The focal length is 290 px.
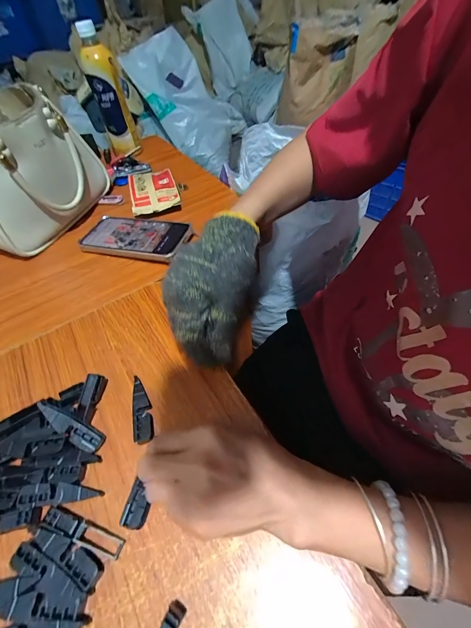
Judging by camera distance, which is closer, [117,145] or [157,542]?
[157,542]

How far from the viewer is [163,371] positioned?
0.307 metres

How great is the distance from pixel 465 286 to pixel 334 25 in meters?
1.678

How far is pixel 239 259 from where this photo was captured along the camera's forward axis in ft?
0.826

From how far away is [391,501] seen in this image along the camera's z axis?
19.4 centimetres

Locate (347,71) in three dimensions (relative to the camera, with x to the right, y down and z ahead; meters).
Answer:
(0.477, -1.036, 1.226)

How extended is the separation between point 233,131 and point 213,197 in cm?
172.4

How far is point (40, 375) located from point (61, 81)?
6.257ft

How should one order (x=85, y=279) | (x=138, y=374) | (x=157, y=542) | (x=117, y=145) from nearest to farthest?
(x=157, y=542) → (x=138, y=374) → (x=85, y=279) → (x=117, y=145)

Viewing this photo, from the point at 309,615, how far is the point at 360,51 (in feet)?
5.783

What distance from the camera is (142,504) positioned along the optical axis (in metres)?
0.229

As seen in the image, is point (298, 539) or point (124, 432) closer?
point (298, 539)

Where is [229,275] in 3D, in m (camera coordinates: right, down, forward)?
(-0.005, -0.033, 0.248)

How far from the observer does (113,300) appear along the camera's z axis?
379 mm

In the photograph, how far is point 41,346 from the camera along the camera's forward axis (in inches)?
13.34

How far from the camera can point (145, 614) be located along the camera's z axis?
19.7cm

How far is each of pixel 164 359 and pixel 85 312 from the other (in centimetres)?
13.8

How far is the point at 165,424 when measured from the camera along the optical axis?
26.9 centimetres

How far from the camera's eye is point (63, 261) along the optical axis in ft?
1.436

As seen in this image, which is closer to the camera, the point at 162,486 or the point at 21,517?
the point at 162,486

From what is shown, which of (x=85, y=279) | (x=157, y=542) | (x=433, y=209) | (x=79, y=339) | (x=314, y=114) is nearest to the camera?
(x=433, y=209)

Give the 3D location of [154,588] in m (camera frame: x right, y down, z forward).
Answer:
(-0.058, 0.196, 0.205)

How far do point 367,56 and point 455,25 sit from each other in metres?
1.577
